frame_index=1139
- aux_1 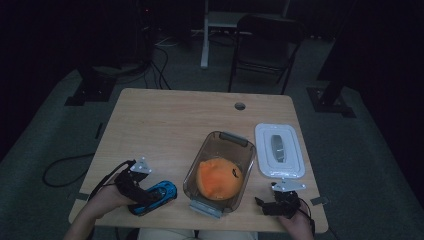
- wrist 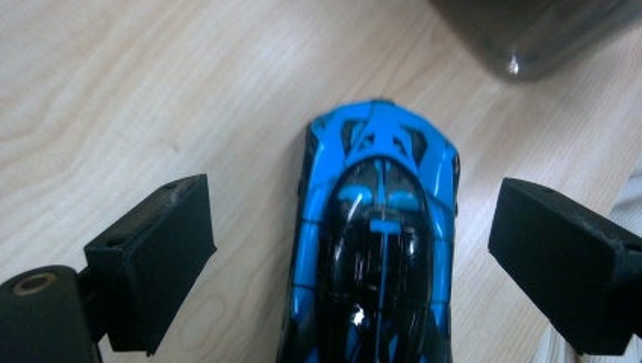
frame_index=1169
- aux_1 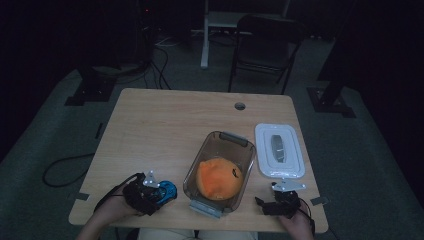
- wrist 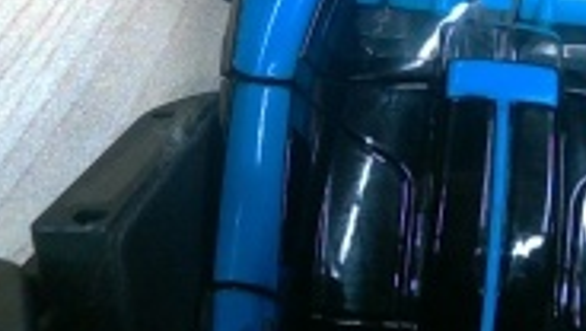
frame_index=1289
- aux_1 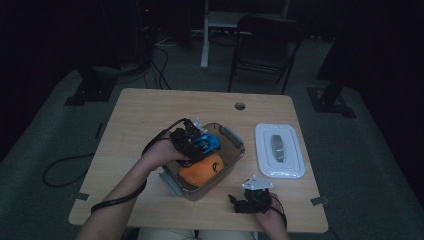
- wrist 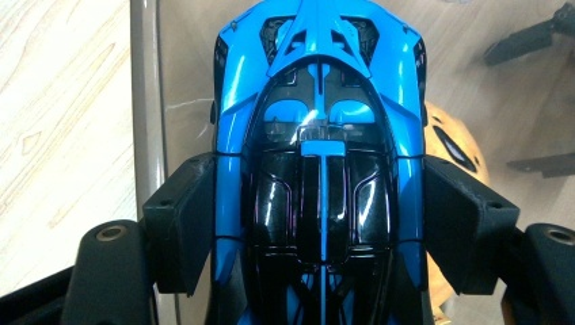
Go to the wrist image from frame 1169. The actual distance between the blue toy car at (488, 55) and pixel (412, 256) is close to 2.3 cm.
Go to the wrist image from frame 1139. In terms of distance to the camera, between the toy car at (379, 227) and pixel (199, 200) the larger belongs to the toy car at (379, 227).
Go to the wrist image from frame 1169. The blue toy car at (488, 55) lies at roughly 7.1 cm from the camera.
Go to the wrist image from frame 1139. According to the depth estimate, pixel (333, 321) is 11.8 cm from the camera.
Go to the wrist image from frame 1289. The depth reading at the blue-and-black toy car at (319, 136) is 8.0 cm.
